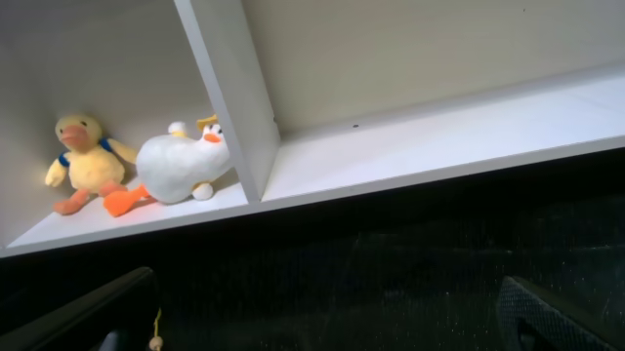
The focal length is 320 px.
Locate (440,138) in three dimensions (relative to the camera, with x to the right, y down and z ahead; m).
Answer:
(0.146, -0.045, 0.357)

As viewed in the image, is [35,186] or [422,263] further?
[35,186]

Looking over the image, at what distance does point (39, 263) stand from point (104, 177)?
21.2 centimetres

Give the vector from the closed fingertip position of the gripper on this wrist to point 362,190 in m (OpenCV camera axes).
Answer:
(0.050, -0.019, 0.210)

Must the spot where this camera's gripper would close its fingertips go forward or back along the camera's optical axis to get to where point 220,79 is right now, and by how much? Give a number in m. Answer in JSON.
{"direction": "forward", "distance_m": 0.171}

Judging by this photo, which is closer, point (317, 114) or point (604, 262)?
point (604, 262)

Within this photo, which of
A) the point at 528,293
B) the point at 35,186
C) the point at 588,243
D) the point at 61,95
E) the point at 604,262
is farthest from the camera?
the point at 61,95

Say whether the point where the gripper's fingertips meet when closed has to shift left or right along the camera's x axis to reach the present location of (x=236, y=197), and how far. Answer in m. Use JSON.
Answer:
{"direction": "left", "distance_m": 0.078}

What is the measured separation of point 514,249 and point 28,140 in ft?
1.904

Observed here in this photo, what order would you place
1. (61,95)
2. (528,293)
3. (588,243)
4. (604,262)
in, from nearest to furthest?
(528,293) < (604,262) < (588,243) < (61,95)

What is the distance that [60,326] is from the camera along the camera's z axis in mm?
70

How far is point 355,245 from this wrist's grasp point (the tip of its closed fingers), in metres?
0.272

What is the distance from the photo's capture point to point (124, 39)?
408 mm

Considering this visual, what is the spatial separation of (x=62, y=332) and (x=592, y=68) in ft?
2.056

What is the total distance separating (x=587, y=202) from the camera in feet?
1.110

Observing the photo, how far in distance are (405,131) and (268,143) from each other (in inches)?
6.81

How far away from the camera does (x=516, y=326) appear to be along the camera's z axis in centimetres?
7.6

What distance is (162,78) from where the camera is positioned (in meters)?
0.431

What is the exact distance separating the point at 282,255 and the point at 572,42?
1.625ft

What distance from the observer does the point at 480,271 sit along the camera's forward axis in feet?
0.962

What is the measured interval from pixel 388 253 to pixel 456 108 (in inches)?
9.02

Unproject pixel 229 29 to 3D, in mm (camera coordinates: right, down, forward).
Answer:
(-83, -152, 324)

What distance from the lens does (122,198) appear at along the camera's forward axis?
0.370m

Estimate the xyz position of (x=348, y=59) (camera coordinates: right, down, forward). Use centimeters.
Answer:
(5.3, -16.8, 45.2)

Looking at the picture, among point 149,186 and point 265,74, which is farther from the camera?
point 265,74

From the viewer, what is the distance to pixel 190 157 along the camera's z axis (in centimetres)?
33.3

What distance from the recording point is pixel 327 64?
45.4 cm
